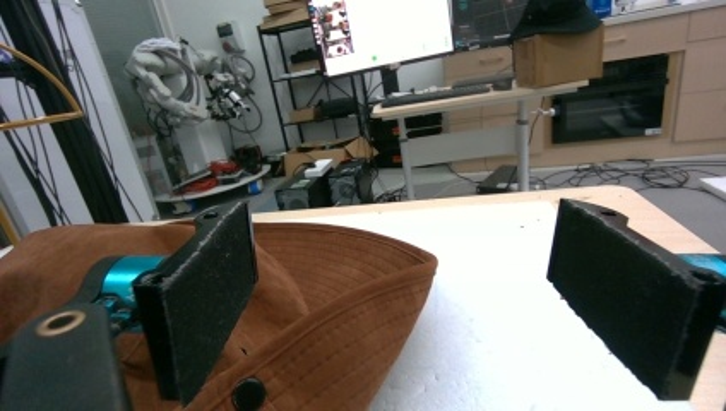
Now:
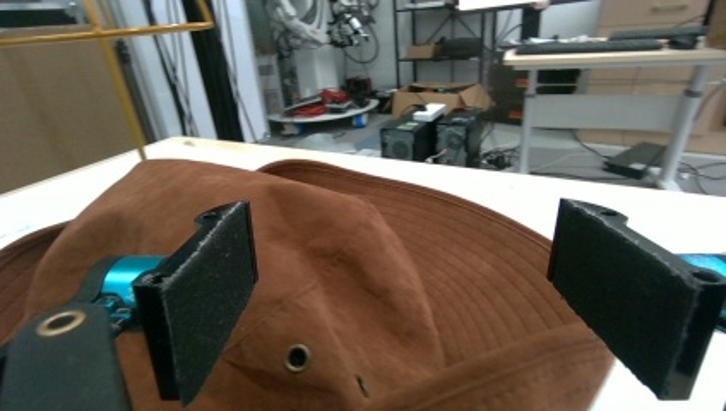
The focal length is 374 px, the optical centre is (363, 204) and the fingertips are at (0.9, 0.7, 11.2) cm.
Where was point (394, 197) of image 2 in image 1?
[278, 237]
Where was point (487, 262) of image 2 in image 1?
[355, 268]
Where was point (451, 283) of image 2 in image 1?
[330, 291]
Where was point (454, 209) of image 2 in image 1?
[328, 235]
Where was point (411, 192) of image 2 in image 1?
[291, 229]
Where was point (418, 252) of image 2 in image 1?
[302, 276]
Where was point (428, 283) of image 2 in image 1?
[312, 295]
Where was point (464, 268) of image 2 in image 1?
[340, 277]
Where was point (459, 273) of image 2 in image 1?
[336, 282]
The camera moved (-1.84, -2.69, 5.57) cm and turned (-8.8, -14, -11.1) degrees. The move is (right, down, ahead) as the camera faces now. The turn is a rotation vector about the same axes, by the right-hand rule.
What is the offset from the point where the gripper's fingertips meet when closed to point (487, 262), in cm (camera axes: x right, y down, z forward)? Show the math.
Same point in image 1: (355, 268)
Lens distortion: small
Corrected for the turn = (355, 268) rotated by (8.8, 14, 11.1) degrees = (440, 217)
Parallax in x = 440 - 487 = -47 px
Pixels from centre = 440 - 363 = 77 px
Depth = (focal length · move right - pixels from centre · move ahead) / parallax = (374 · (-1.84) - 77 · 5.57) / (-47) = (-688.16 - 428.89) / (-47) = -1117.05 / (-47) = 23.8 cm
Right of the camera = (x - centre x) · depth / focal length = (487 - 363) · 23.8 / 374 = 7.9 cm
Down from the camera = (y - centre y) · depth / focal length = (262 - 204) · 23.8 / 374 = 3.7 cm
From the fingertips = (right, down, depth) - fingertips = (7.9, 3.7, 23.8) - (0.9, 0.7, 11.2) = (7.0, 3.0, 12.6) cm
Between the fingers? no
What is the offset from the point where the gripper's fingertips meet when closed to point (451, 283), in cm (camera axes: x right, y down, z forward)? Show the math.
Same point in image 1: (330, 291)
Lens distortion: small
Corrected for the turn = (330, 291) rotated by (8.8, 14, 11.1) degrees = (411, 233)
Parallax in y = 233 - 283 = -50 px
Pixels from centre = 233 - 204 = 29 px
Depth = (focal length · move down - pixels from centre · move ahead) / parallax = (374 · (-2.69) - 29 · 5.57) / (-50) = (-1006.06 - 161.53) / (-50) = -1167.59 / (-50) = 23.4 cm
Right of the camera = (x - centre x) · depth / focal length = (451 - 363) · 23.4 / 374 = 5.5 cm
Down from the camera = (y - centre y) · depth / focal length = (283 - 204) · 23.4 / 374 = 4.9 cm
From the fingertips = (right, down, depth) - fingertips = (5.5, 4.9, 23.4) - (0.9, 0.7, 11.2) = (4.6, 4.2, 12.2) cm
Between the fingers? no
